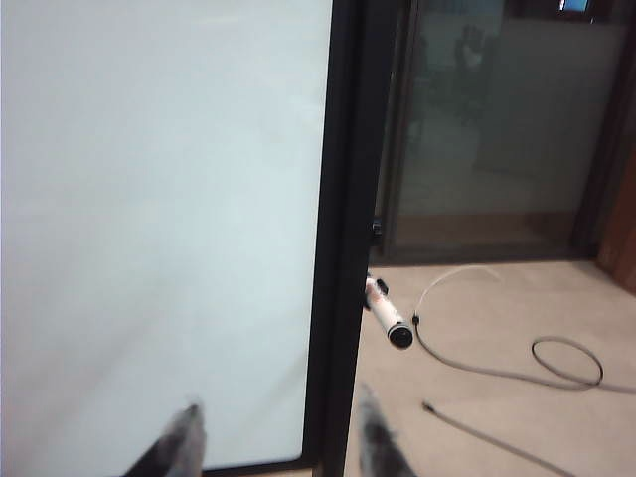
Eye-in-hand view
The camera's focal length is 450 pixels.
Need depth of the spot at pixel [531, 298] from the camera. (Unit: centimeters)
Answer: 206.6 centimeters
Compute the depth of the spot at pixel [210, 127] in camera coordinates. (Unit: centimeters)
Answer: 27.4 centimeters
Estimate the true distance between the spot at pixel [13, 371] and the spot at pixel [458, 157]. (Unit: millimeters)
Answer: 1992 millimeters
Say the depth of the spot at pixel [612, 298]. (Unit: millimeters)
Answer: 2125 millimeters
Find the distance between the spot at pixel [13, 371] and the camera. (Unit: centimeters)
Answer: 31.0 centimeters
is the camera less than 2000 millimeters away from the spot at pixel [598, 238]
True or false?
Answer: false
